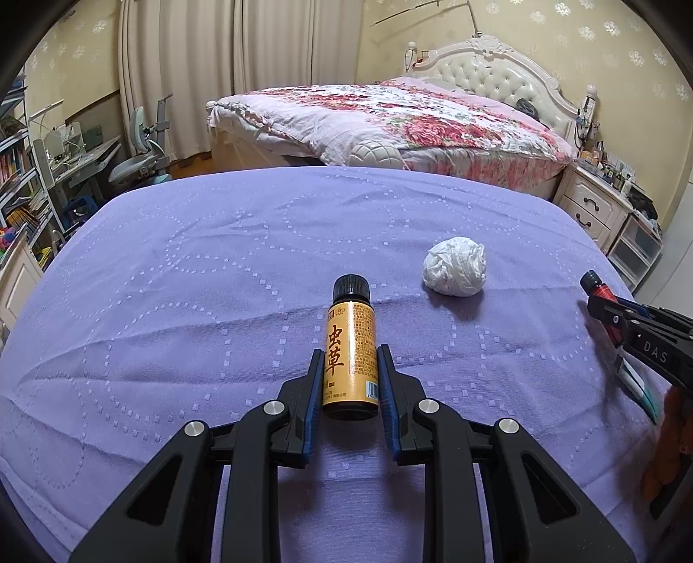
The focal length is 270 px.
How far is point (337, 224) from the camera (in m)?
0.225
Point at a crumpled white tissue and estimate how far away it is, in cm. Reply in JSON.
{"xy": [454, 268], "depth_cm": 15.6}
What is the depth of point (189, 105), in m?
1.629
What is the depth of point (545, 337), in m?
0.152
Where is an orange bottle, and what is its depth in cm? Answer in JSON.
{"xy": [351, 359], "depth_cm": 10.5}
